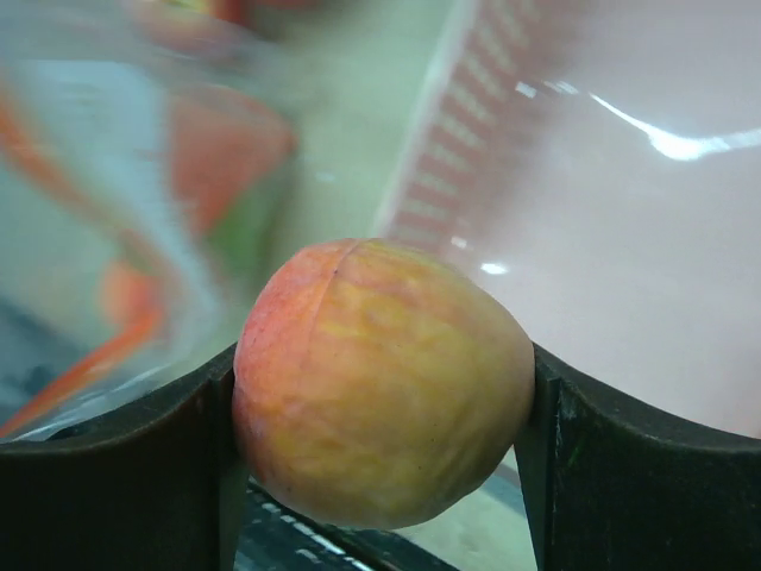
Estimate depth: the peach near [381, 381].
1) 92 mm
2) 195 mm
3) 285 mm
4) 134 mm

1

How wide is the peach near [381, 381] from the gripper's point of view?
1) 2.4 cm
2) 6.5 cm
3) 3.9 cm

2

